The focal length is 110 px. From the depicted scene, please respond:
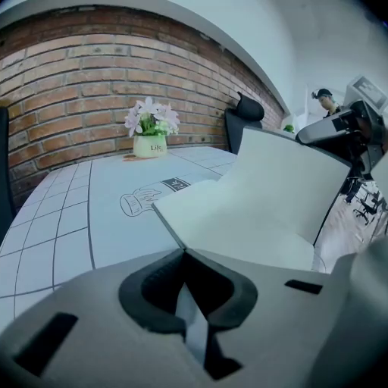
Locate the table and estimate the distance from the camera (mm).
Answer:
[118,185], 202 mm

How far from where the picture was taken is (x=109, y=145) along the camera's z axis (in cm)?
38.1

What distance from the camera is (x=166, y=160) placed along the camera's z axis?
14.37 inches

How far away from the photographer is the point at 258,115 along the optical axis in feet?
2.447

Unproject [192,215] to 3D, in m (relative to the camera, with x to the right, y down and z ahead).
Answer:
(-0.001, 0.030, 0.156)

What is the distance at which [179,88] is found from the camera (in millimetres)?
445

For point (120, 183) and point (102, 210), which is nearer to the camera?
point (102, 210)

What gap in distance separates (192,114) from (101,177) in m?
0.583

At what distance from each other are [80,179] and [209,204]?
31.3cm

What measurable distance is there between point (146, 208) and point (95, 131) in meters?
0.441

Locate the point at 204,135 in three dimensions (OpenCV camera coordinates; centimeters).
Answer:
(7.2, -38.0, 70.1)

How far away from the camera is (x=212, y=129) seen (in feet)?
2.354

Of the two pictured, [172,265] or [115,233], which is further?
[115,233]

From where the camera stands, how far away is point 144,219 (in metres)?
0.143

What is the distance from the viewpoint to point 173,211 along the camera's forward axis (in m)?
0.159

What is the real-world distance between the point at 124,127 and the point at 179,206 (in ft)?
1.508

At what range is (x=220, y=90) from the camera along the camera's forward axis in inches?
23.49

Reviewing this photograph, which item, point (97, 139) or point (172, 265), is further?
point (97, 139)
